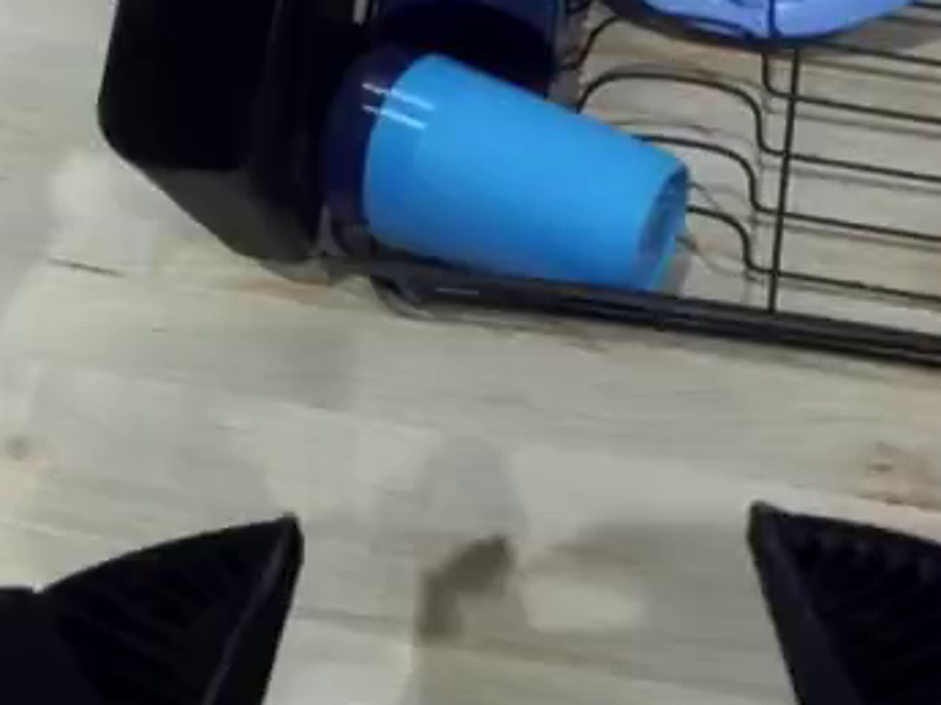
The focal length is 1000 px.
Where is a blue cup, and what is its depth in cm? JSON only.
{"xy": [490, 181], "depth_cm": 34.7}
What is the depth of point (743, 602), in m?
0.425
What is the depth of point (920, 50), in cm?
46.0
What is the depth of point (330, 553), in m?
0.429
